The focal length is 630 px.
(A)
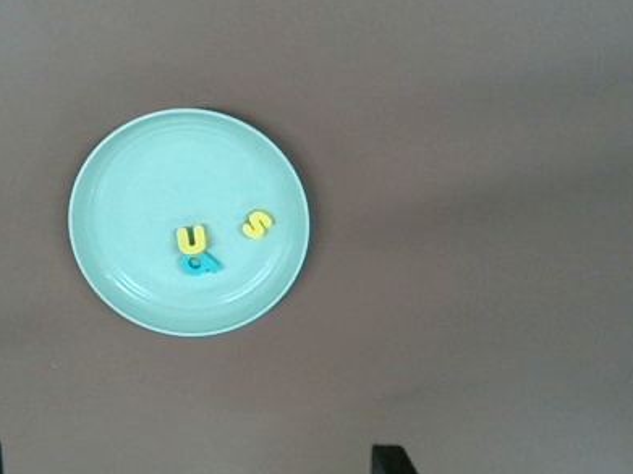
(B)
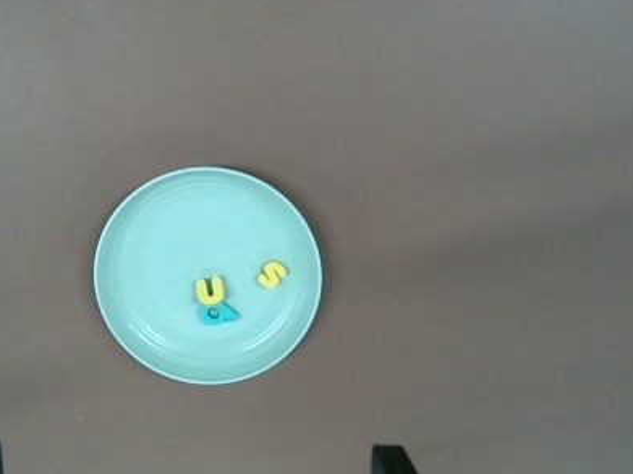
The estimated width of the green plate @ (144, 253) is 0.199 metres.
